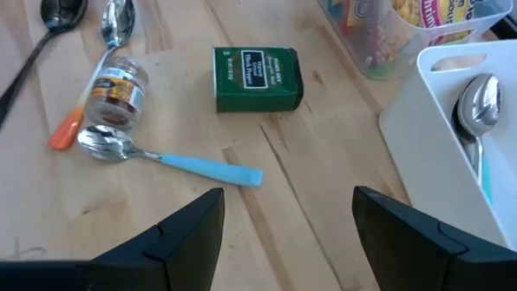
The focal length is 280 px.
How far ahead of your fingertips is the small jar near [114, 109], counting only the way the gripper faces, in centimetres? 12.6 cm along the approach axis.
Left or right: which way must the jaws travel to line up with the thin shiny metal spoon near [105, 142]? The answer is left.
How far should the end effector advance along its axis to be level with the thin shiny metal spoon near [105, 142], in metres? 0.121 m or so.
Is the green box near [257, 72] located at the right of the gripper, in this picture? No
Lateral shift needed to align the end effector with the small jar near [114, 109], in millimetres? My estimate is 133 mm left.
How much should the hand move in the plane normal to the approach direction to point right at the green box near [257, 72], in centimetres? It's 2.2 cm left and 3.6 cm up.
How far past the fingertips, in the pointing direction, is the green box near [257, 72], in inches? Something like 6.9 in.
